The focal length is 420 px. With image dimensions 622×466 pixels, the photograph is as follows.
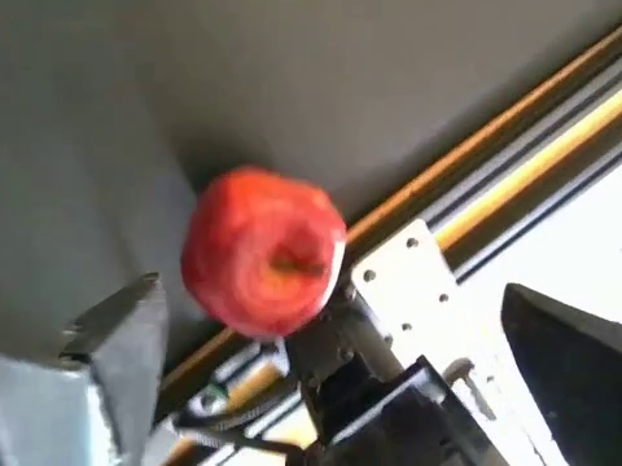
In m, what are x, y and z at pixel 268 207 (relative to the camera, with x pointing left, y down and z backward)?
(0.017, -0.010, -0.173)

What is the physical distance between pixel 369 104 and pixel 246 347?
0.16 metres

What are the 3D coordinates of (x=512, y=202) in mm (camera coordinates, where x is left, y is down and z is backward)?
(-137, -21, -282)

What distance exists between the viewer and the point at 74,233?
0.21 m

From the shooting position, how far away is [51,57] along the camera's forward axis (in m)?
0.18

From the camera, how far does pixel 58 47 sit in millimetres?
179

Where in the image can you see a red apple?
[263,253]

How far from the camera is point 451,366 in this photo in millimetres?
317

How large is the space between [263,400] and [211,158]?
155 millimetres

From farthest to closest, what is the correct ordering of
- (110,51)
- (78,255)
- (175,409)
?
(175,409) → (78,255) → (110,51)

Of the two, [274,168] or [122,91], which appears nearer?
[122,91]

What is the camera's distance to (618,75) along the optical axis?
0.861ft

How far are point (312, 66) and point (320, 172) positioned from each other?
5.6 centimetres

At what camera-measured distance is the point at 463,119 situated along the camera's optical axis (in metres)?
0.25

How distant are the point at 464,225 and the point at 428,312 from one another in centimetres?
6.4

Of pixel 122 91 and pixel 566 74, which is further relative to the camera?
pixel 566 74

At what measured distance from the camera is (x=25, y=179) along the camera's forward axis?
0.20 meters

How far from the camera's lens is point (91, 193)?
20.8 cm
